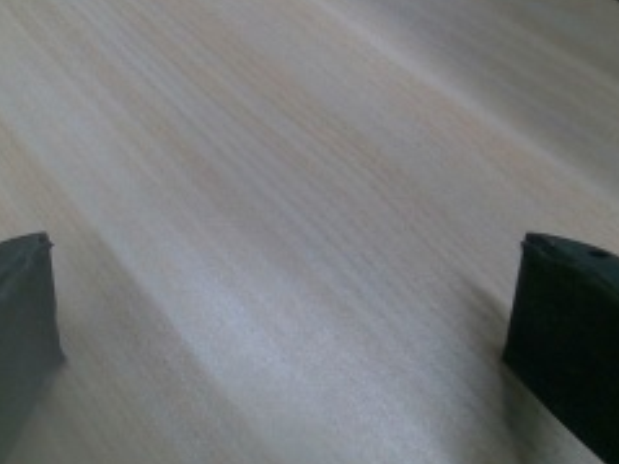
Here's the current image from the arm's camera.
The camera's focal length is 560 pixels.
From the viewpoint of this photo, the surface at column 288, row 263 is 4 inches away.
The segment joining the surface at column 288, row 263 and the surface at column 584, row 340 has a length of 2 inches.
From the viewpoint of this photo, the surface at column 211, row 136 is 5 inches away.
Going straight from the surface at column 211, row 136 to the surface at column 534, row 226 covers 3 inches.
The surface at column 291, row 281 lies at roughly 4 inches from the camera.
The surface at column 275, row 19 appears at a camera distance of 6 inches.
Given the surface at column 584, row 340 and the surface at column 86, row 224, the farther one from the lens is the surface at column 86, row 224.
